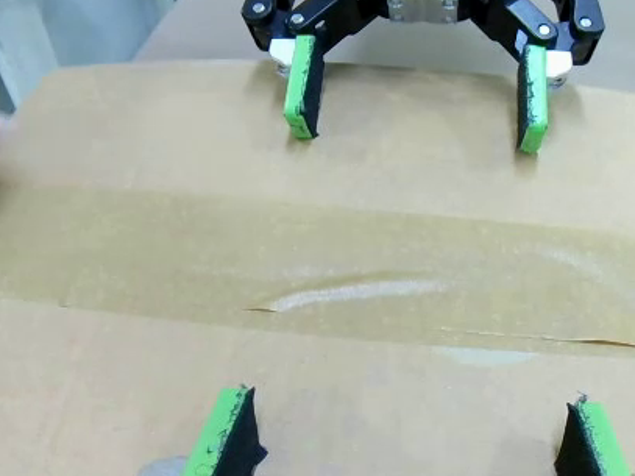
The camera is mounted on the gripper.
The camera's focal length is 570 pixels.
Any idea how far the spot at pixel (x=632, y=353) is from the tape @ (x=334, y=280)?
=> Roughly 93 millimetres.
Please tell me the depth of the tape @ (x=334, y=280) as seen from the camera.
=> Roughly 172 millimetres.
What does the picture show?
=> Two robot grippers with green-and-black fingers are over a brown cardboard surface with a strip of tape across it.
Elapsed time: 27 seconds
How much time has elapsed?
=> 27 seconds
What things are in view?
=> Two grippers with green-and-black fingers, tape, brown cardboard surface
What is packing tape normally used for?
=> Sealing boxes
